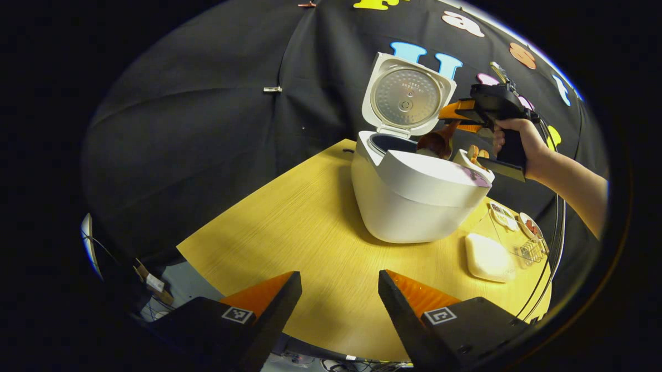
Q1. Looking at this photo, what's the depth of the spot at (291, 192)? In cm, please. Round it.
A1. 42 cm

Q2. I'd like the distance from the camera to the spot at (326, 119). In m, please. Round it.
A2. 0.78 m

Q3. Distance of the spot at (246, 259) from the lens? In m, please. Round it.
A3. 0.25 m

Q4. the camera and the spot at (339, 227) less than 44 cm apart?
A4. yes

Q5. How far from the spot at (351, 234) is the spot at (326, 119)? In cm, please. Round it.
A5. 65 cm

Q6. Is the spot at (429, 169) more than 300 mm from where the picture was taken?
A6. no

